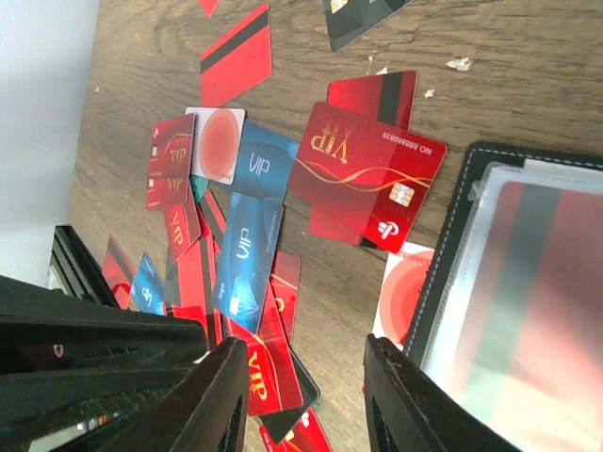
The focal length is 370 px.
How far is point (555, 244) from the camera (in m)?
0.120
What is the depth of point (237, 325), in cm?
25.2
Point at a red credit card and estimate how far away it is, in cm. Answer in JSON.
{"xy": [306, 437], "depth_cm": 20.7}
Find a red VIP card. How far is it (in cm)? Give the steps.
Pixel: (365, 169)
Endpoints: (345, 224), (382, 122)
Size in pixels = sqrt((382 - 345)^2 + (224 - 122)^2) = 109 px
Real size ≈ 5.4 cm
Distance from the camera = focal length * real size / size in pixels = 370 * 5.4 / 109 = 18.3 cm
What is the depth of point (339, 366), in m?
0.193
